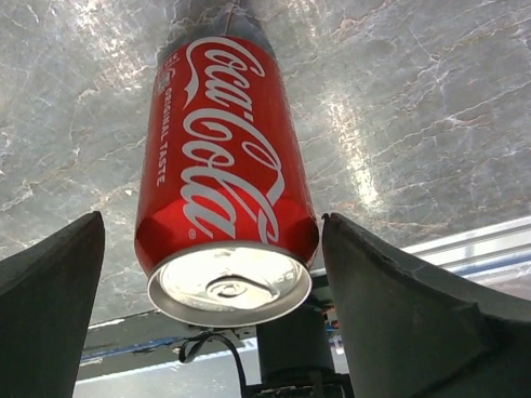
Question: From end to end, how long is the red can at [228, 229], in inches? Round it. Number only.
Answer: 5

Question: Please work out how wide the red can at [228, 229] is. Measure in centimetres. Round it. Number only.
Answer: 6

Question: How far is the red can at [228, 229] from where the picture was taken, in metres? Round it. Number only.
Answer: 0.12

